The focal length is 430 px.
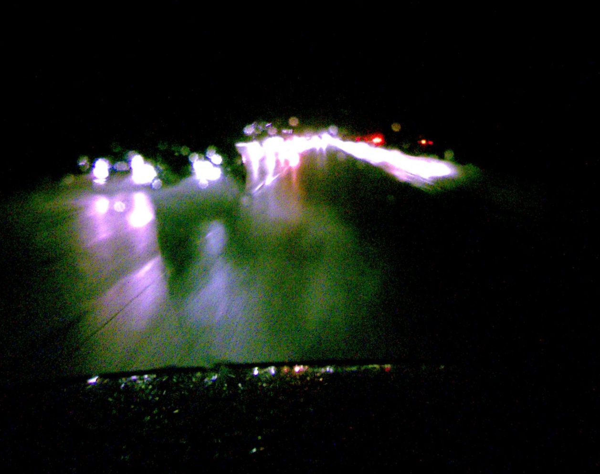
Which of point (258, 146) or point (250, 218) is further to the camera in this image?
point (258, 146)

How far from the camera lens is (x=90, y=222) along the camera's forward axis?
9748 millimetres

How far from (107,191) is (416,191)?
392 inches

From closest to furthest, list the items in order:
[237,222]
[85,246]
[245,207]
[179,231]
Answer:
[85,246], [179,231], [237,222], [245,207]

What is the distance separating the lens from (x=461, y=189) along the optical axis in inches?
356

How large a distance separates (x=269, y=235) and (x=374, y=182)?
8.38m

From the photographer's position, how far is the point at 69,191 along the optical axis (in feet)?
52.4

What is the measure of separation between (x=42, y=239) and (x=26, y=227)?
1593mm

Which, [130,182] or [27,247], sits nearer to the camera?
[27,247]

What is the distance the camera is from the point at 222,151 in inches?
464

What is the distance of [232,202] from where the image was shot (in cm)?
1192

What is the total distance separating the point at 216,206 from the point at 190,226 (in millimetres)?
1081

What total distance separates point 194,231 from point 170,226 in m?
1.35

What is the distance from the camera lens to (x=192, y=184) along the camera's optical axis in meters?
10.1

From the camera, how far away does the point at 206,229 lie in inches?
338

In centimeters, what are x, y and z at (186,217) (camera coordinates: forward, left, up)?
(1011, 257, 44)

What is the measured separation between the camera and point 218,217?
966 centimetres

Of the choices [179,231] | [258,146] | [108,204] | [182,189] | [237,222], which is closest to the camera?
[179,231]

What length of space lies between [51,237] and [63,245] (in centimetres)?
113

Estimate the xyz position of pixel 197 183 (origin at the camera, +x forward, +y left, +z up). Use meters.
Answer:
(10.11, 2.37, 1.23)

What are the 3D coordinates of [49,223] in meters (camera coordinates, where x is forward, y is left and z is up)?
(9.86, 5.45, 0.31)

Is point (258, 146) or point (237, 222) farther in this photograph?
point (258, 146)

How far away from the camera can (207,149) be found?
11790 mm
